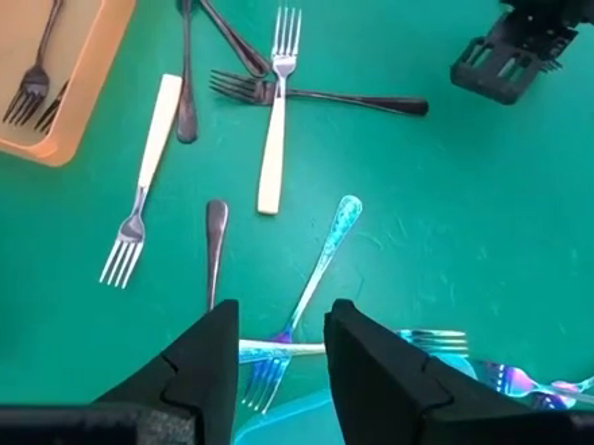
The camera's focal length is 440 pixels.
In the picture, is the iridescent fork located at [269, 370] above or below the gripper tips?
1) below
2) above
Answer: 1) below
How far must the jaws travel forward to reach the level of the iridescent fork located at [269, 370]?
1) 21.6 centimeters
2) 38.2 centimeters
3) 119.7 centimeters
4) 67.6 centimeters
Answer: 1) 21.6 centimeters
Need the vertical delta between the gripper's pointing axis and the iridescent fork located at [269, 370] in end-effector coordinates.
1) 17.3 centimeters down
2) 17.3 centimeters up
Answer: 1) 17.3 centimeters down
